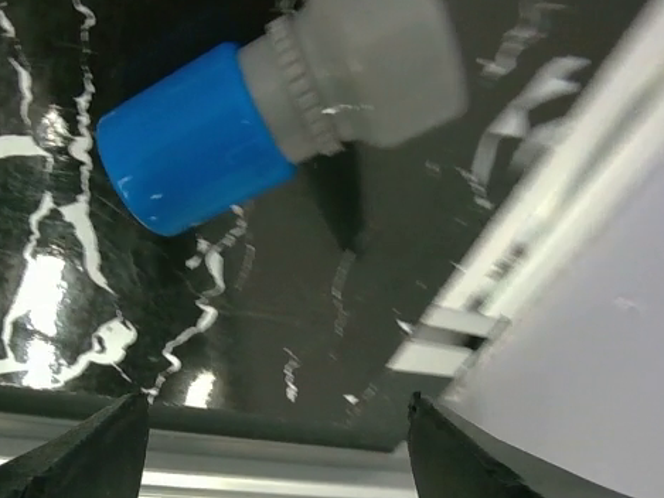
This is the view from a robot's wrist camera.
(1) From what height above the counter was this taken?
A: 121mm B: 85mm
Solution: A
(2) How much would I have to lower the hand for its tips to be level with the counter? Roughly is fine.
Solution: 32mm
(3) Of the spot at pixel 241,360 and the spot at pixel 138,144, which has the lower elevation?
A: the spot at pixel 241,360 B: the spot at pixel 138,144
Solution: A
